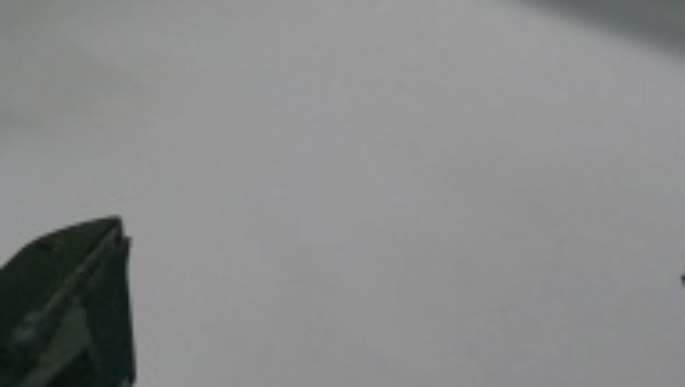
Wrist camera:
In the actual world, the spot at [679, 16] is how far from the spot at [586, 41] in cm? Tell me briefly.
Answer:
Straight line: 3.1 cm.
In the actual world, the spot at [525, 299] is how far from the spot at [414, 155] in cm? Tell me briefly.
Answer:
Straight line: 5.9 cm.
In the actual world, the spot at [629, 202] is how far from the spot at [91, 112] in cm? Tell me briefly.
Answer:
Straight line: 17.8 cm.
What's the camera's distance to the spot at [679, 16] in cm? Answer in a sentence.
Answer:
I'd estimate 25.1 cm.
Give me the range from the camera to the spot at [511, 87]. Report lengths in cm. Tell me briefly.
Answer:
Somewhere near 24.3 cm.
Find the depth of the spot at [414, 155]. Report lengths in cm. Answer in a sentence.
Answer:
I'd say 23.3 cm.
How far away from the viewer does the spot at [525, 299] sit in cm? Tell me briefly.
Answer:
19.5 cm, roughly.
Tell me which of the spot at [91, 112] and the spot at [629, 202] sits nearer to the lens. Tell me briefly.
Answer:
Should be the spot at [629, 202].
